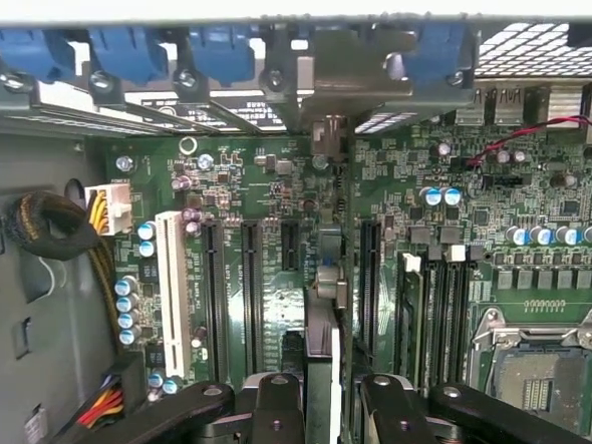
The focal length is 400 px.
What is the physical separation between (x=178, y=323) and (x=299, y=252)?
7.2 cm

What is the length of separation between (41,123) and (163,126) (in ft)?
0.150

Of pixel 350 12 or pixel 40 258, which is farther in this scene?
pixel 40 258

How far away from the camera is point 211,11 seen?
5.0 centimetres

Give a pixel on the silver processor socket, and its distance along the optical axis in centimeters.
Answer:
(541, 368), 21.0 centimeters

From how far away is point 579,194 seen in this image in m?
0.198

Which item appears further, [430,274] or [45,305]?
[430,274]

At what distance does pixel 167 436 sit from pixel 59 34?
0.088 meters

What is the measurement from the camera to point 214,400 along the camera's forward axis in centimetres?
9.5

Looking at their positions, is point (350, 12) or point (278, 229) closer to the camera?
point (350, 12)

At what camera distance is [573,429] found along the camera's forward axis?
216 mm

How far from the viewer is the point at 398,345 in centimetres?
21.0

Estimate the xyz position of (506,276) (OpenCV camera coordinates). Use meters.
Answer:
(0.108, 0.028, 0.199)

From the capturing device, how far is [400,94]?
0.293 ft

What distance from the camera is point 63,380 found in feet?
0.588

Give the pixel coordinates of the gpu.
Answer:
[325, 313]

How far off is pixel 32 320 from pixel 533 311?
0.240 metres

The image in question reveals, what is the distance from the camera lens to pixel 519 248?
0.665 feet

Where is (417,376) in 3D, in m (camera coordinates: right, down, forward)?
(0.066, 0.083, 0.210)
